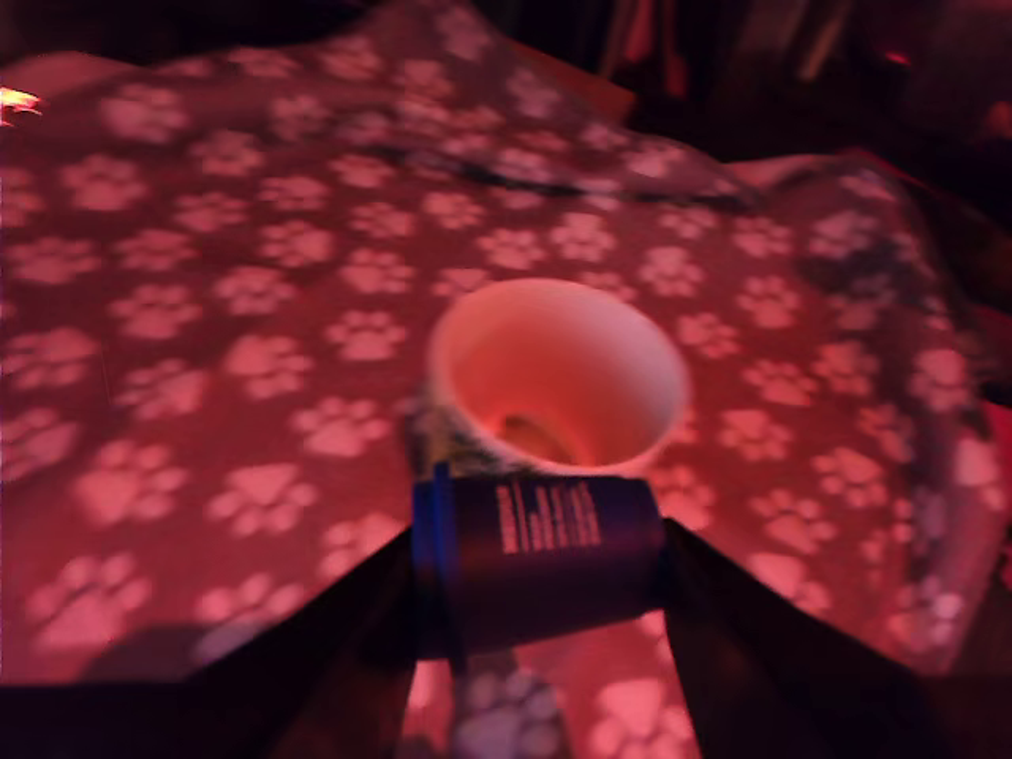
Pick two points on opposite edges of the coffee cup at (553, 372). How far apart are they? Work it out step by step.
True span ≈ 8.2 cm
Edge pixels: (433, 327), (681, 420)
Span in pixels = √((681 - 433)² + (420 - 327)²) = 265 px
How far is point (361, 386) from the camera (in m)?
0.302
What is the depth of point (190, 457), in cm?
26.5
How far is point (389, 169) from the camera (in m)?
0.406
